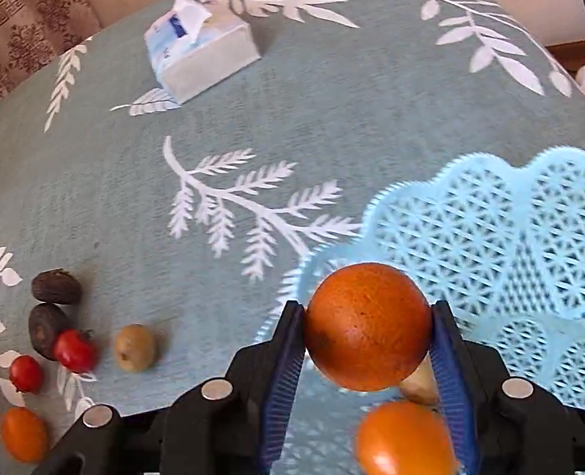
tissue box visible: yes
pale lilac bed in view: no
